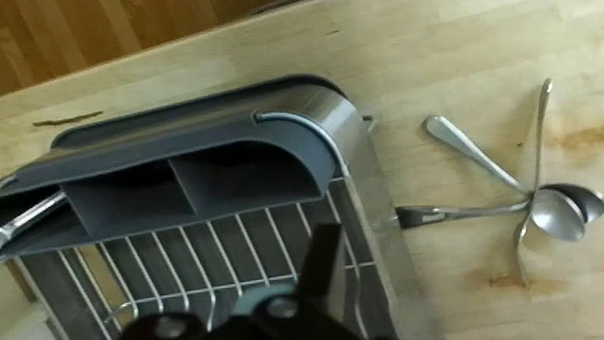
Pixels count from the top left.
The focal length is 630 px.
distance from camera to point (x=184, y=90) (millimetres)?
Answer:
Estimated at 598 mm.
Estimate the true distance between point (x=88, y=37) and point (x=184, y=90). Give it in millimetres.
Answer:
approx 1224 mm
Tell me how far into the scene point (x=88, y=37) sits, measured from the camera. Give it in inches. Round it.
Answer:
Roughly 67 in.
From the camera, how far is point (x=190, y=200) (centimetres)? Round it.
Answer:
It's roughly 46 cm from the lens.
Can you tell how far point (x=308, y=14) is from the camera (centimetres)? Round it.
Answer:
It's roughly 53 cm from the lens.
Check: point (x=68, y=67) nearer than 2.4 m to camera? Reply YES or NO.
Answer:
YES
